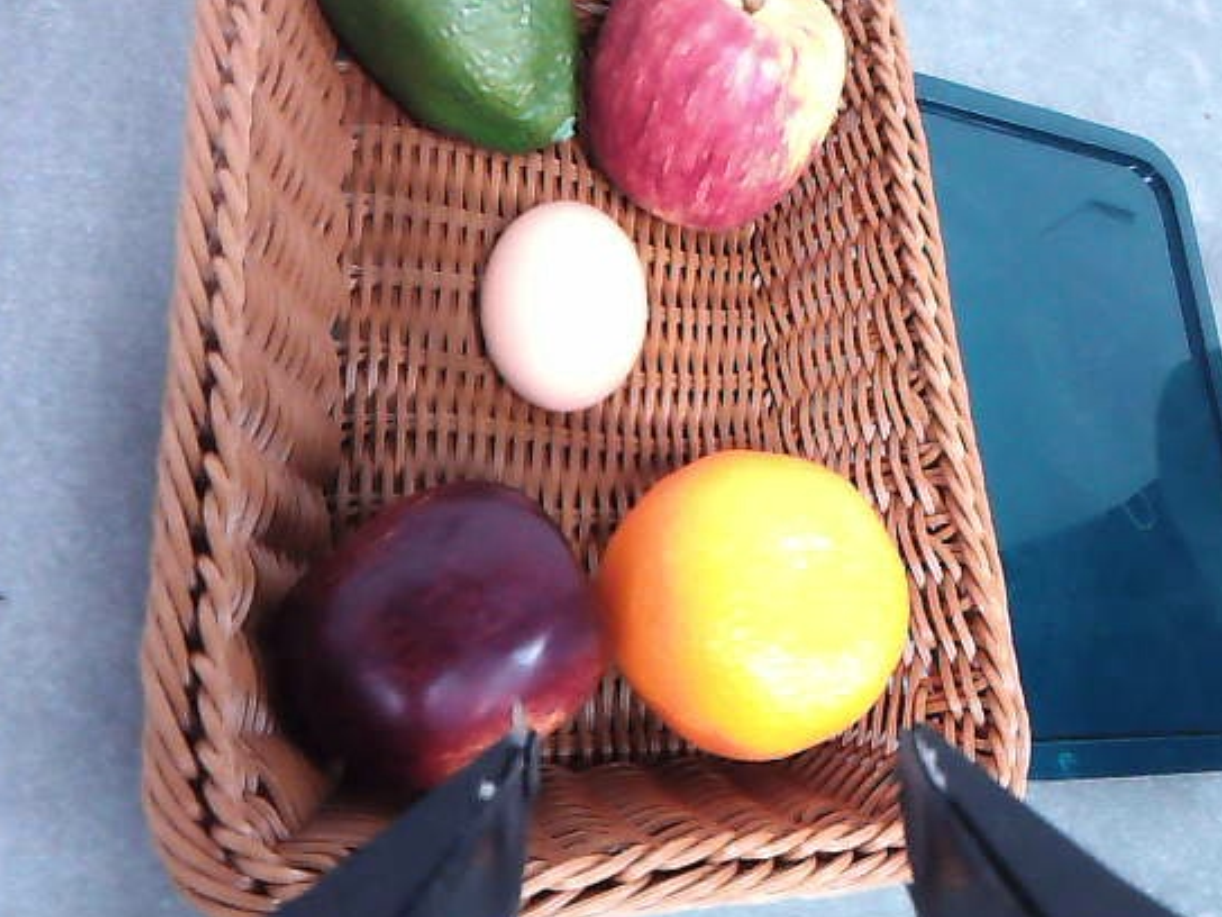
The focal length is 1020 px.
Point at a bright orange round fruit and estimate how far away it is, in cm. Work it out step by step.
Pixel: (755, 601)
Edge pixels: (671, 475), (842, 732)
Apparent size = sqrt((842 - 671)**2 + (732 - 475)**2) = 309 px
True size ~ 7.4 cm
Distance from the camera = focal length * true size / apparent size = 1020 * 7.4 / 309 = 24.4 cm
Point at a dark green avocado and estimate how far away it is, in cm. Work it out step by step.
Pixel: (461, 48)
Edge pixels: (362, 65), (578, 65)
Apparent size = 578 - 362 = 216 px
True size ~ 6.0 cm
Distance from the camera = focal length * true size / apparent size = 1020 * 6.0 / 216 = 28.3 cm
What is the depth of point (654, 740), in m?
0.276
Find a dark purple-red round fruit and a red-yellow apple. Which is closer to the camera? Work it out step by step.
Dark purple-red round fruit: at (439, 628), depth ~ 20.1 cm
Red-yellow apple: at (717, 91), depth ~ 27.2 cm
Comparison: 20.1 < 27.2
Closer to the camera: dark purple-red round fruit
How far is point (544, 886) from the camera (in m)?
0.198
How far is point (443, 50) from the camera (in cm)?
26.7
